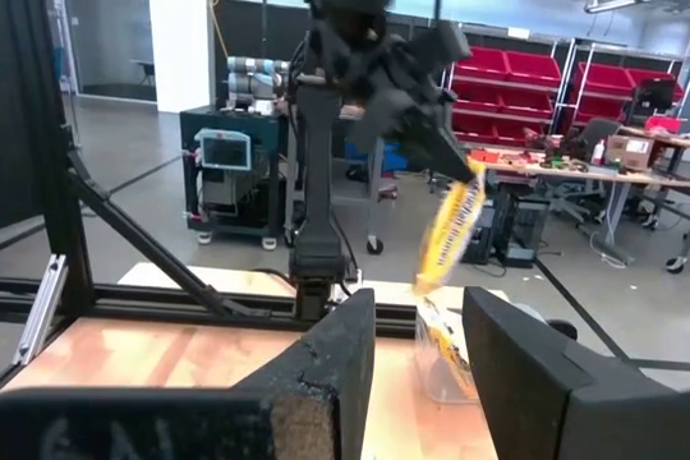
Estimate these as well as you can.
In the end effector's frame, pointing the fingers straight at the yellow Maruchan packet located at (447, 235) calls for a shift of 53 mm to the right and 78 mm down.
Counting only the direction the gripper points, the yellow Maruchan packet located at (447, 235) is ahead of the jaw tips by 253 mm.
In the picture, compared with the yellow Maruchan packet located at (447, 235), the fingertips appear lower.
